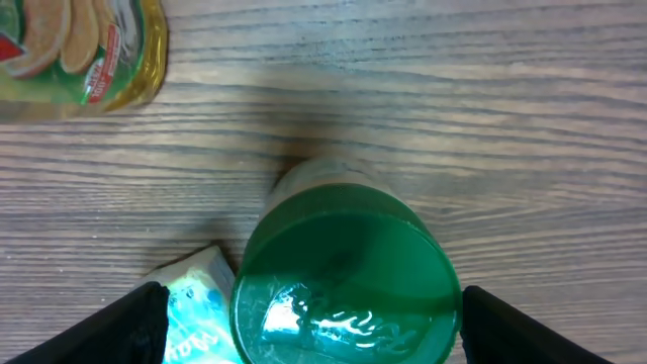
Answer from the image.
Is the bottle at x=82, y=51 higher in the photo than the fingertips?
Yes

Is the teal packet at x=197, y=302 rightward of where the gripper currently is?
No

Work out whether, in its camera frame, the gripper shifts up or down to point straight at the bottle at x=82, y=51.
up

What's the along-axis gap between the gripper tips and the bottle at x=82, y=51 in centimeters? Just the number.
3.3

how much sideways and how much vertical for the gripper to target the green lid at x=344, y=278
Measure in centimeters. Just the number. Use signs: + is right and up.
[0.6, 1.4]

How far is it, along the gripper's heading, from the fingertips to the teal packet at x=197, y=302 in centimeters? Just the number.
4.0

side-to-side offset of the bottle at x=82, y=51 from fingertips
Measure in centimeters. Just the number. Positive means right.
-7.2

